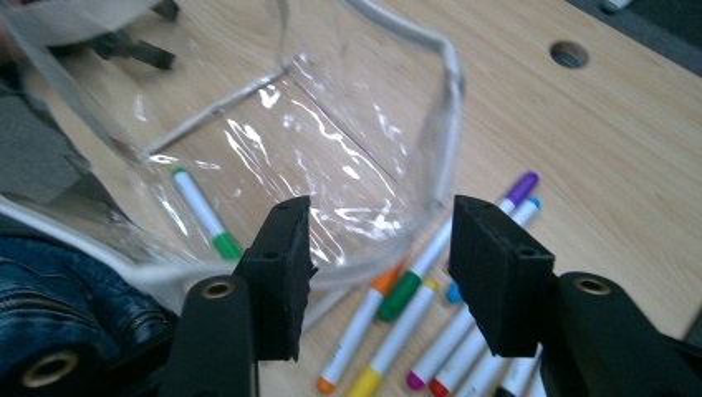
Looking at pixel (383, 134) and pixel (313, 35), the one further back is pixel (313, 35).
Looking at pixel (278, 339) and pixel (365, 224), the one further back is pixel (365, 224).
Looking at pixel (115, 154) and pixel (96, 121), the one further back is pixel (115, 154).
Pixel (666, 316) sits 31.5 centimetres from the camera.
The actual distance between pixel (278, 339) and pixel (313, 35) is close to 44.8 centimetres.
